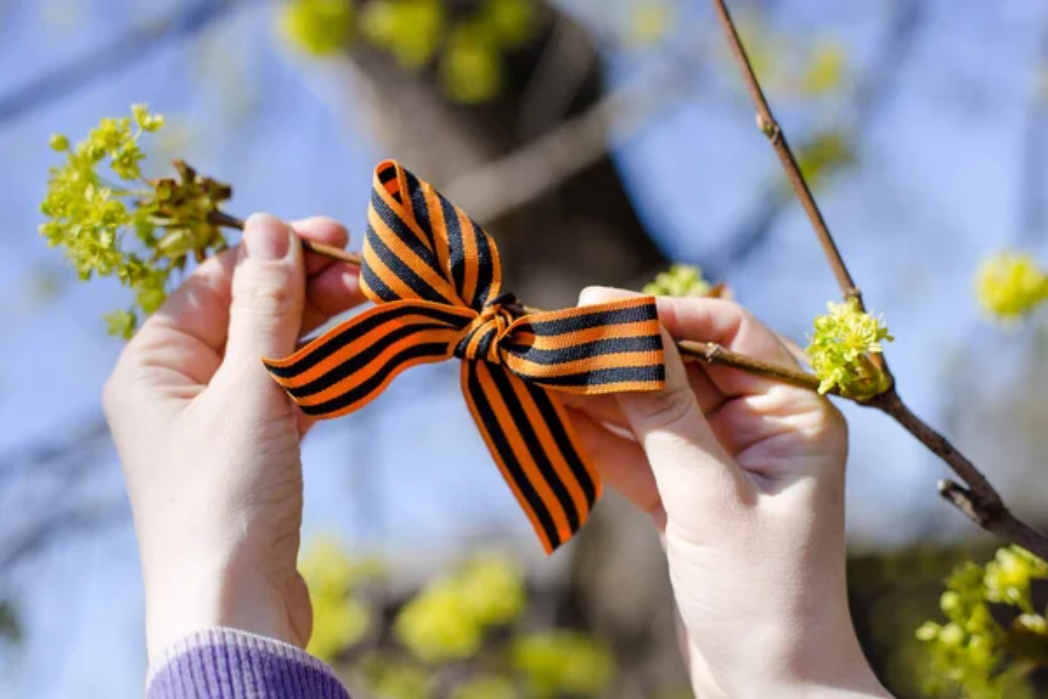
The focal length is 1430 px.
(1) So how far away from us is the striped ribbon bow near x=489, y=343 in this picture?
Solution: That's 17.3 inches.
